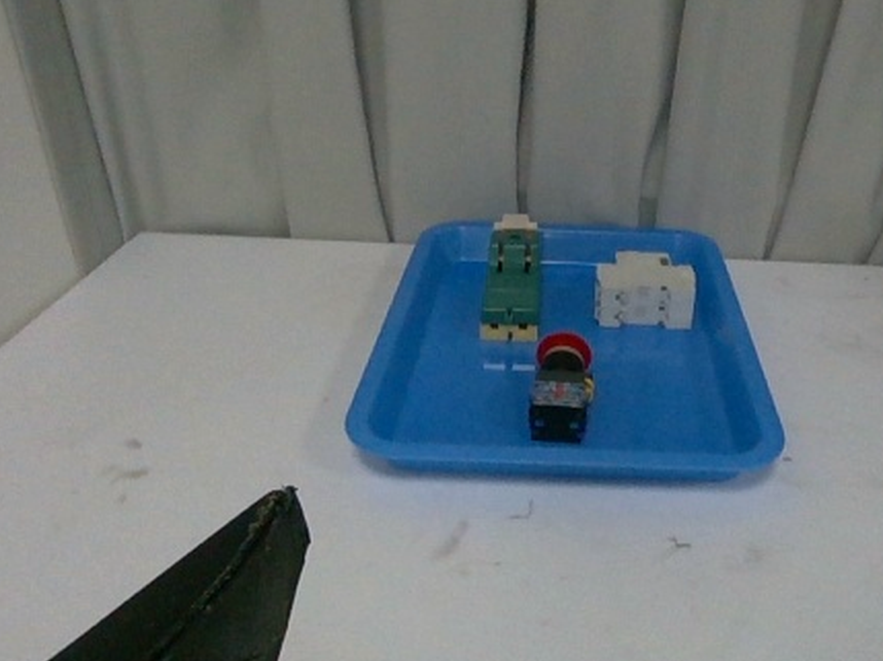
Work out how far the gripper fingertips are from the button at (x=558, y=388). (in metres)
0.410 m.

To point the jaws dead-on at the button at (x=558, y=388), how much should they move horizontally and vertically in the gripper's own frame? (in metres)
0.004 m left; 0.220 m down.

